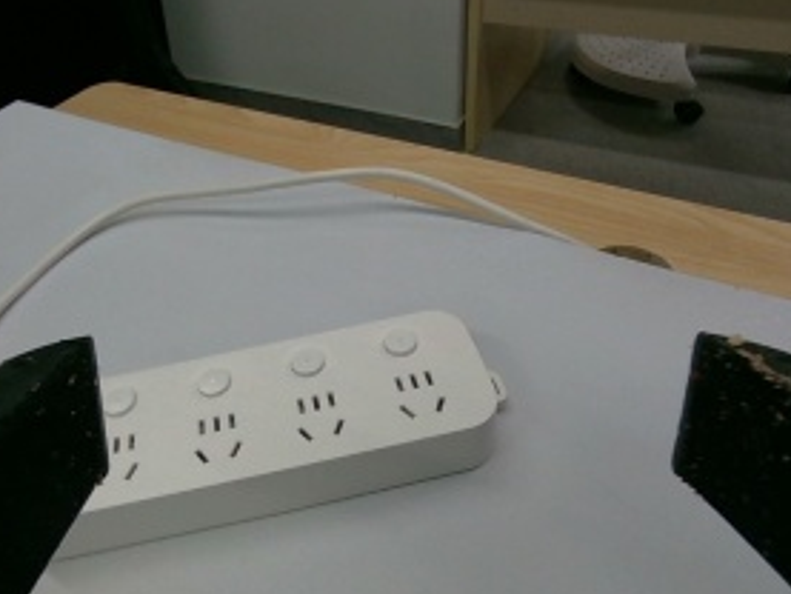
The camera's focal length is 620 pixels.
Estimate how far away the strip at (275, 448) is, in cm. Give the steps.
Actual size ≈ 7.4 cm
Opposite edges: (253, 345), (289, 510)
Apparent size = √((289 - 253)² + (510 - 345)²) = 169 px
Distance from the camera = focal length × actual size / apparent size = 620 × 7.4 / 169 = 27.1 cm
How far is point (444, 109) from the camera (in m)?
1.519
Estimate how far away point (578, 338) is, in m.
0.309
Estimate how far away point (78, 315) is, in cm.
36.2
